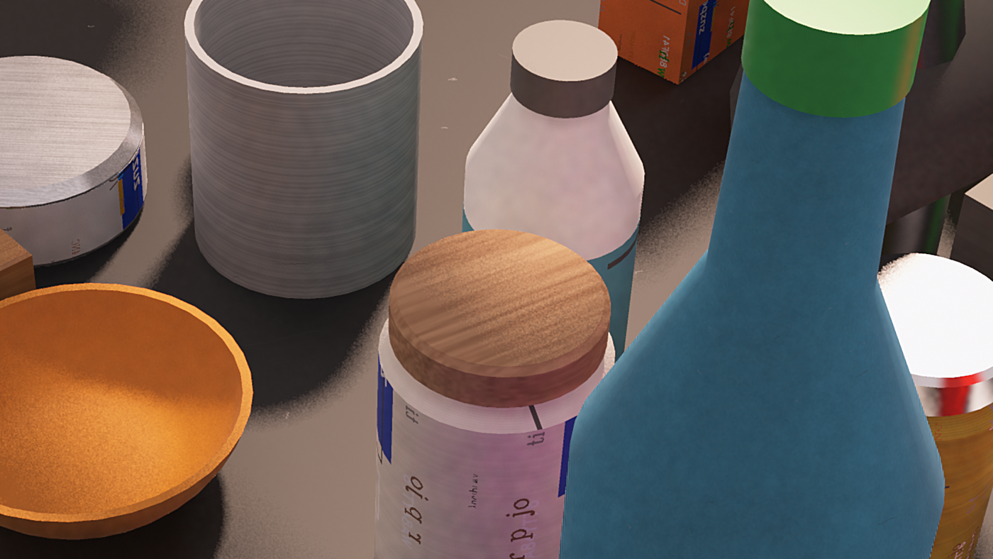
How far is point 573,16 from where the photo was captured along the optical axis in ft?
2.960

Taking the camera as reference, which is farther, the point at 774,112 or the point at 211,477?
the point at 211,477

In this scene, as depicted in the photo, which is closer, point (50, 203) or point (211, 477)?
point (211, 477)

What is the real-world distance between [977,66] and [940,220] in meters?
0.056

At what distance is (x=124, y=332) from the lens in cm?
72.0

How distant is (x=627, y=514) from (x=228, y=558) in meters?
0.267

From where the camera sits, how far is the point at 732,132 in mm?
400

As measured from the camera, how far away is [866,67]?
0.372 metres

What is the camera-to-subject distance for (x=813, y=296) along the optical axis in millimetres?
404

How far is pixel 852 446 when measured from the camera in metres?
0.419

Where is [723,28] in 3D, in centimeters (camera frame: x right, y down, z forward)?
(8.9, -9.9, 87.9)

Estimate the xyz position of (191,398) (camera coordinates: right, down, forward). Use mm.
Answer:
(-96, 38, 709)

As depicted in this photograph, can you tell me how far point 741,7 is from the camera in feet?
2.900

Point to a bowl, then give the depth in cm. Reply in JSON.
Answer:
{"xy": [111, 408], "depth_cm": 71.5}

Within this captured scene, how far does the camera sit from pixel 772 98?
1.252ft

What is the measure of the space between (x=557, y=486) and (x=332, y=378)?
14.5 centimetres

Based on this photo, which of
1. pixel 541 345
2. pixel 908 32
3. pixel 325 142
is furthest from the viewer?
pixel 325 142

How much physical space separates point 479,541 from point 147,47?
0.328 meters
